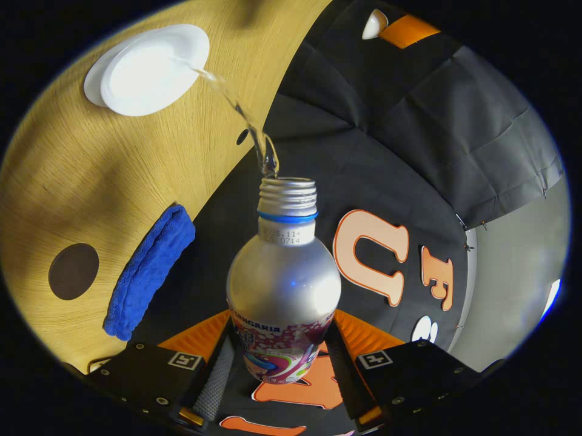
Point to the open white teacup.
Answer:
(150, 70)

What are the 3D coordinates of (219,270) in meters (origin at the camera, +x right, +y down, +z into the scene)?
(-0.171, 0.144, 0.430)

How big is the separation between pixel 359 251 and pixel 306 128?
51.6 centimetres

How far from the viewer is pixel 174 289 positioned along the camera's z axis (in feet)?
1.248

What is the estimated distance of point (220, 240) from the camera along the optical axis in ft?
1.533

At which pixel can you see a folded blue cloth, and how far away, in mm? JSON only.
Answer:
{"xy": [150, 280], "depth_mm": 289}

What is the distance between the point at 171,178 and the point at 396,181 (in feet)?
2.458

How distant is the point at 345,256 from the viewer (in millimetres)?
519

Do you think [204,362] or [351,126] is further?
[351,126]

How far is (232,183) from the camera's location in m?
0.548

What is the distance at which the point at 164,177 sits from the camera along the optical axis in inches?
10.65

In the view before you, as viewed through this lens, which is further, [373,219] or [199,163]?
[373,219]

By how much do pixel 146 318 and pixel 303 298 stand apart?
0.515 meters

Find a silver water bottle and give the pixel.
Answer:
(282, 284)

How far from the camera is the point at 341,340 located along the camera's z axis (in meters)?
0.086

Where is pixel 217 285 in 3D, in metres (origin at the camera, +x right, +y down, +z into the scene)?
(-0.172, 0.183, 0.412)

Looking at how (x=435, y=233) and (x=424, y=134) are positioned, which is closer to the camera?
(x=424, y=134)

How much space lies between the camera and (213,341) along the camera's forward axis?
82 millimetres

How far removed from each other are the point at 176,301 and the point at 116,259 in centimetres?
22.8

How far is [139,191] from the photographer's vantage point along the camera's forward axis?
0.219 metres

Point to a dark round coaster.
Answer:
[73, 271]
